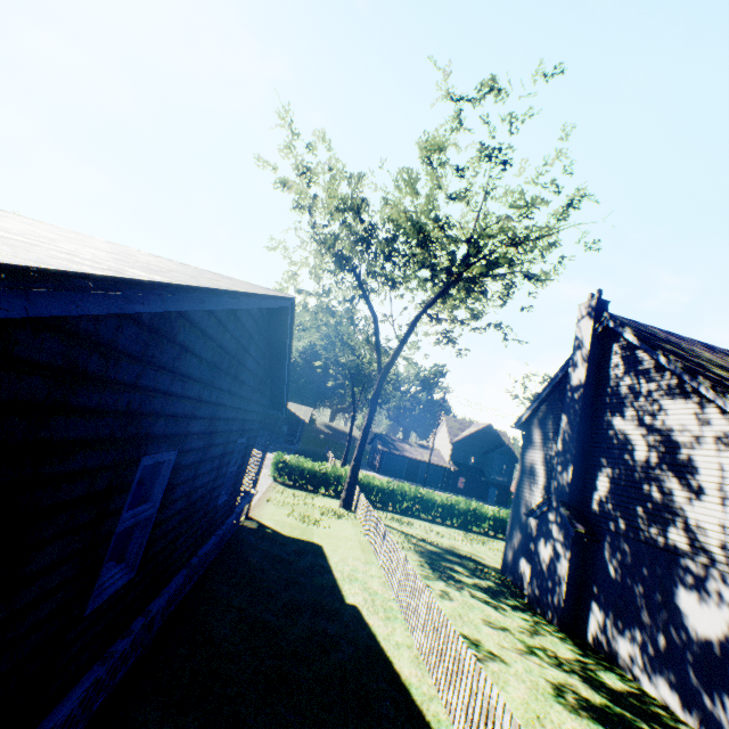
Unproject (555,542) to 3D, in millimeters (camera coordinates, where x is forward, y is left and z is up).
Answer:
(13250, -6936, -6480)

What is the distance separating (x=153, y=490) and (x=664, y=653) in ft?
41.7

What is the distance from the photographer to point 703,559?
9031 millimetres

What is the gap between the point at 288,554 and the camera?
12320 millimetres

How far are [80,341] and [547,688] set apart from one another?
11.3 metres

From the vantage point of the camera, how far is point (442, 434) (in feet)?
194

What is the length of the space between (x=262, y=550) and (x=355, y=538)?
554 centimetres

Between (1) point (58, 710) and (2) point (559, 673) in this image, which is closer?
(1) point (58, 710)

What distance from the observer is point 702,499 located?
9430 millimetres

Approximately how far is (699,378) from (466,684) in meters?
9.62

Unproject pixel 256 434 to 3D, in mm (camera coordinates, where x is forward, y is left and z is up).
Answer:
(11523, 3403, -2215)

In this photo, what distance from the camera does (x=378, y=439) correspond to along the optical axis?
55.1 m

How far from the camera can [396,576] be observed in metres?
11.2

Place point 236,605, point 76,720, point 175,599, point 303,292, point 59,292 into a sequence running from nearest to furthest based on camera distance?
point 59,292, point 76,720, point 175,599, point 236,605, point 303,292

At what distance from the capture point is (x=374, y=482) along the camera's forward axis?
86.5ft

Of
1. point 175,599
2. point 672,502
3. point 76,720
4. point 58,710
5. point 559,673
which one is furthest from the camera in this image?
point 672,502

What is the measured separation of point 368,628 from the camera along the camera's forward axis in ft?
29.1

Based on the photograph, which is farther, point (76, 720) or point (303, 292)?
point (303, 292)

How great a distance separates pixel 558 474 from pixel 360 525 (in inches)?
393

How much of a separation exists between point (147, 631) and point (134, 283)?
275 inches

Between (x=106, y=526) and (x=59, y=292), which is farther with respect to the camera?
(x=106, y=526)

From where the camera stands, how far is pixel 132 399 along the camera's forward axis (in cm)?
340

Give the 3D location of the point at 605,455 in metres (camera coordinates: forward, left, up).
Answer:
(12.89, -8.52, -3.20)
